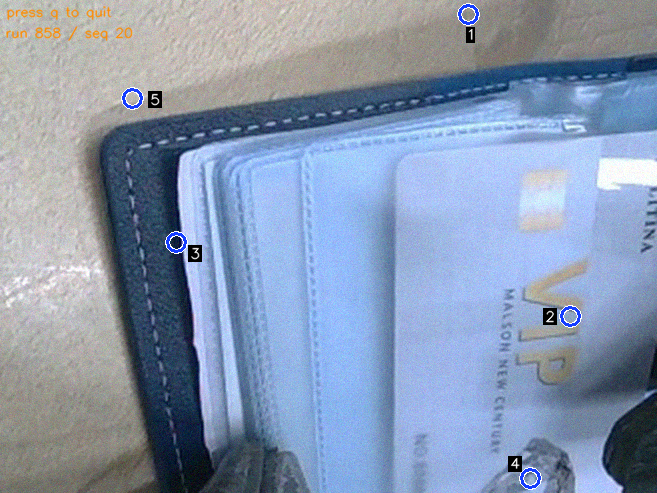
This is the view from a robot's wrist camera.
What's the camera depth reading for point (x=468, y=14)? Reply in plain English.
Relative to the camera, point (x=468, y=14) sits at a depth of 174 millimetres.
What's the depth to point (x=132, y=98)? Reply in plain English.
The z-distance from the camera to point (x=132, y=98) is 122 millimetres.
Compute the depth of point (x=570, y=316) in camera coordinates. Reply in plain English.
Point (x=570, y=316) sits 149 millimetres from the camera.
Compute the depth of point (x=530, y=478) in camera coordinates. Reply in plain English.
In camera coordinates, point (x=530, y=478) has a depth of 166 millimetres.
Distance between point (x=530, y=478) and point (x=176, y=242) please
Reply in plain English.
Taking depth into account, point (x=530, y=478) and point (x=176, y=242) are 94 millimetres apart.
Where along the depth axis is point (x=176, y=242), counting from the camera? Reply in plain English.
Judging by eye, point (x=176, y=242) is 125 millimetres from the camera.
